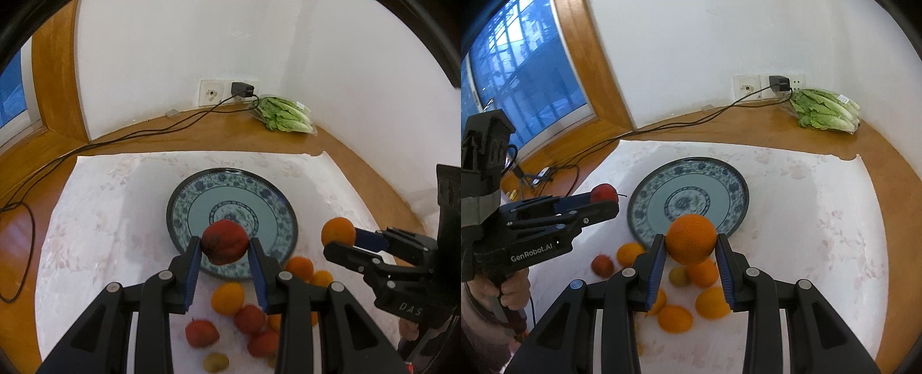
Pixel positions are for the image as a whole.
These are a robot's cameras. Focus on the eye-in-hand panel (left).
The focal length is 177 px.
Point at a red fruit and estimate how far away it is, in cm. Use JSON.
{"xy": [224, 241], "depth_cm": 10.8}
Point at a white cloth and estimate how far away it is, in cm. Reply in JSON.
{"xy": [95, 206], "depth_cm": 21.2}
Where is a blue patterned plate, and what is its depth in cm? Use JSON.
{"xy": [198, 195], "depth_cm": 25.2}
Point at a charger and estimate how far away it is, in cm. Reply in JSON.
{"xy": [242, 89], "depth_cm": 47.6}
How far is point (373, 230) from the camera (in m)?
0.264
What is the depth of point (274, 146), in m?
0.412
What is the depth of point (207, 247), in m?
0.109
